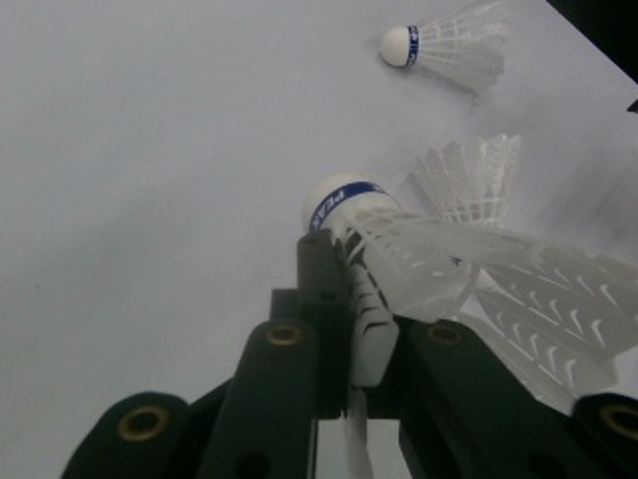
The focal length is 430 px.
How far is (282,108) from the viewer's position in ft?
0.878

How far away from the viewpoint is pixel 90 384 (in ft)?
0.572

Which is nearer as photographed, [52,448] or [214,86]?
[52,448]

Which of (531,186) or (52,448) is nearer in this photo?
(52,448)

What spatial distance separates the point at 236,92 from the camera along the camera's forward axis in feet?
0.856

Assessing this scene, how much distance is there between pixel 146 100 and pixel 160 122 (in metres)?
0.016

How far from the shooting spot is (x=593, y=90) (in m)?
0.390

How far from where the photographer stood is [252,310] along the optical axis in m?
0.210

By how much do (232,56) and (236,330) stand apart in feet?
0.569

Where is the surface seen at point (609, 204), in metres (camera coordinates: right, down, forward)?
(0.218, -0.026, 0.335)

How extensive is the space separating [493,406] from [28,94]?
9.99 inches

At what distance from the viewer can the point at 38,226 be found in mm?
192

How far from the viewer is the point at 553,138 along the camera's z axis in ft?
1.132

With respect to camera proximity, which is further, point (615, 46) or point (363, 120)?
point (615, 46)

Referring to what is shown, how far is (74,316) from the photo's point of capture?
0.598 feet

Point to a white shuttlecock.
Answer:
(433, 252)

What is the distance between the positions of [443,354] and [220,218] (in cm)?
17.4

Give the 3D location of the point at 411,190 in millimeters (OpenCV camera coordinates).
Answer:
(58, -31, 276)
